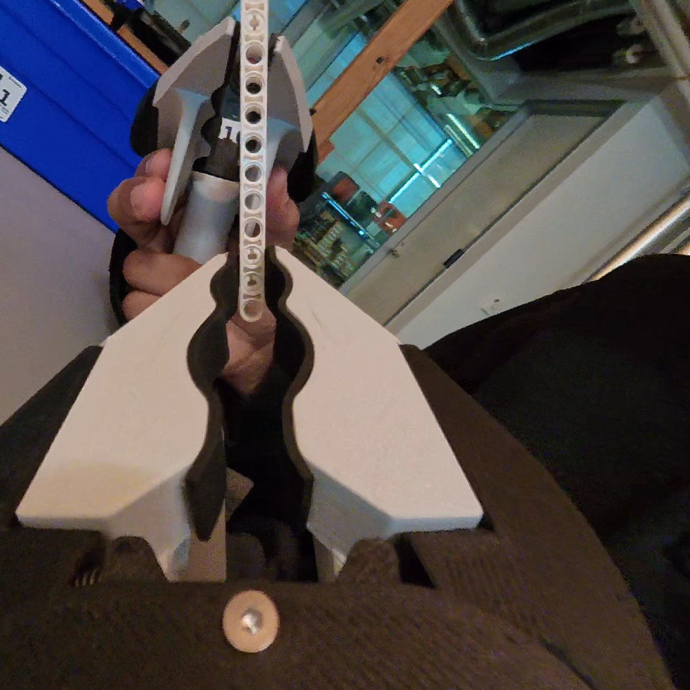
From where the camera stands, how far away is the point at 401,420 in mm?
83

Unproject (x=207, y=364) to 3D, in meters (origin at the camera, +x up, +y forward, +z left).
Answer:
(-0.004, 0.094, 0.029)

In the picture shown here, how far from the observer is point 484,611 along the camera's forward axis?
0.202 feet

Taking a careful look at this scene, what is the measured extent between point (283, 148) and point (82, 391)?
14.2cm

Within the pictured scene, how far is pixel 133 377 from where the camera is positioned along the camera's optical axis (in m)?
0.08

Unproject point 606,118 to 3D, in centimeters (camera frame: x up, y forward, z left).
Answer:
(143.9, 318.0, -155.8)

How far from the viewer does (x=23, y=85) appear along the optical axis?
0.875 ft

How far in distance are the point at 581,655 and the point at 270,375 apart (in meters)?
0.21

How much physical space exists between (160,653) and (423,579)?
3.2 centimetres

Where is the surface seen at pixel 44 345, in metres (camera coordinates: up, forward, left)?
(0.000, 0.189, 0.135)

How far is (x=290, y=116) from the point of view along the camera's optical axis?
0.16 m

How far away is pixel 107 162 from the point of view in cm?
30.5

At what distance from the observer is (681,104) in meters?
2.86

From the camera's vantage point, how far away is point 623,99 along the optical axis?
9.929 feet

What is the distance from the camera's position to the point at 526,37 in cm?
333.2
